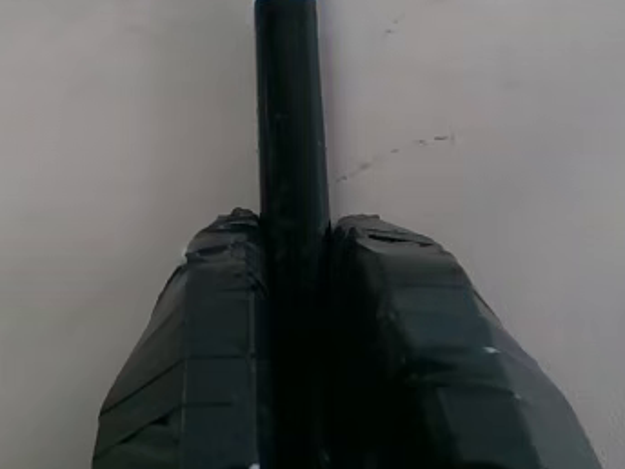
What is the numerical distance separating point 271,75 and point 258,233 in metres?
0.024

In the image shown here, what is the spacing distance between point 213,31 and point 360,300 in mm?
54

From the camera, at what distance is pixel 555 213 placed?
3.99 inches

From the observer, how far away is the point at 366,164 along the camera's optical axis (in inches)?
4.02

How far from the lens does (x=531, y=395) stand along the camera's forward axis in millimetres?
65

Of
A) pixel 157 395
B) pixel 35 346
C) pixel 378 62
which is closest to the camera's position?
pixel 157 395

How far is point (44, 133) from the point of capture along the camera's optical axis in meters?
0.101

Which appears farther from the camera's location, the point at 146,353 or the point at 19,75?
the point at 19,75

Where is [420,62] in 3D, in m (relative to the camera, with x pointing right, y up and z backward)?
(0.016, 0.026, -0.111)

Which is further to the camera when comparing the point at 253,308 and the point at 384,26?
the point at 384,26

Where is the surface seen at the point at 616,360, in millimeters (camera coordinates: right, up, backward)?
(37, -15, -93)

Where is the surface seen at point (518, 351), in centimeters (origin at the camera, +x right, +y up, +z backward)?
(1.9, -1.1, -7.0)

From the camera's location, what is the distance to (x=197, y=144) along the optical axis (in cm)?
10.0

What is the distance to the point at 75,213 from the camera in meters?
0.095

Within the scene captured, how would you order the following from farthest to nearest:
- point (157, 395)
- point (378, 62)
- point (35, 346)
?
point (378, 62), point (35, 346), point (157, 395)

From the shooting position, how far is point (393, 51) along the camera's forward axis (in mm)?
111

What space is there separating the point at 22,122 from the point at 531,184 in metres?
0.074

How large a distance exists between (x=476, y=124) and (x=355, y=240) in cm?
3.2

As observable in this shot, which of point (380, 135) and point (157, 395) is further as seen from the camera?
point (380, 135)

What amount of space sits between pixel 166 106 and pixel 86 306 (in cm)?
3.2

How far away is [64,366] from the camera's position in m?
0.085

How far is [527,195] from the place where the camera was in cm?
10.2
